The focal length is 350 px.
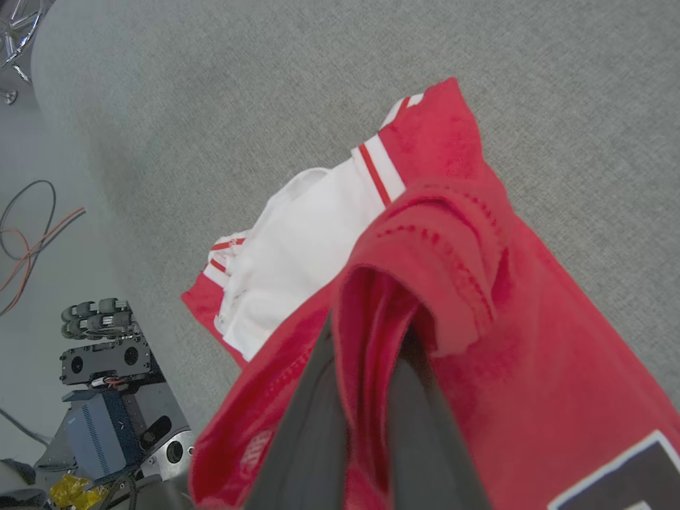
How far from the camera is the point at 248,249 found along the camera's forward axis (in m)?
0.19

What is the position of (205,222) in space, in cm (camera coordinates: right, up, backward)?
(-9.2, 2.2, -24.0)

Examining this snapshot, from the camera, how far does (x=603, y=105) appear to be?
6.30 inches

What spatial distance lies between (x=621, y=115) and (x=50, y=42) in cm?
51.5

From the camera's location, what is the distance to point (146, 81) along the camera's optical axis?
0.29m

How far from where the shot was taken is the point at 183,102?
0.864 feet

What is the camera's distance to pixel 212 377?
226 mm

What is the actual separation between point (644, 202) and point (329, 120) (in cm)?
16.7

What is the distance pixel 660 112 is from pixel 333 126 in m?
0.17

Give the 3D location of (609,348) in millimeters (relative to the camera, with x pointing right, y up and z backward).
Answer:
(114, -40, -141)

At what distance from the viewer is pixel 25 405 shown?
0.95 meters

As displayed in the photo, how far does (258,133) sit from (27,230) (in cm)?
116.1

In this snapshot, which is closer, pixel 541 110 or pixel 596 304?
pixel 596 304

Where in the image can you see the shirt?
(540, 339)

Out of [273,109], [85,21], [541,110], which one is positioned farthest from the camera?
[85,21]

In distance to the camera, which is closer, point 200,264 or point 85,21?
point 200,264

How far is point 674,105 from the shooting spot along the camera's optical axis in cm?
15.0

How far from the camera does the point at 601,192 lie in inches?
6.07
